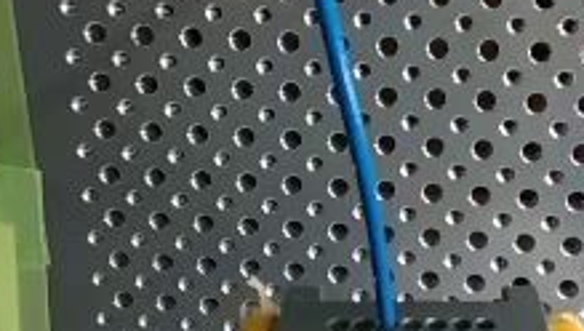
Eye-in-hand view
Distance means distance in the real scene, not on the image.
How far is point (548, 30) away from point (12, 73)? The distance is about 22.2 cm.
How far is point (342, 284) away from point (233, 145)? The distance is about 7.7 cm.
How far is point (158, 33) away from point (142, 76)? The distance is about 2.0 cm.
What distance separates point (233, 145) from the camera? Roughly 34.7 cm from the viewpoint.
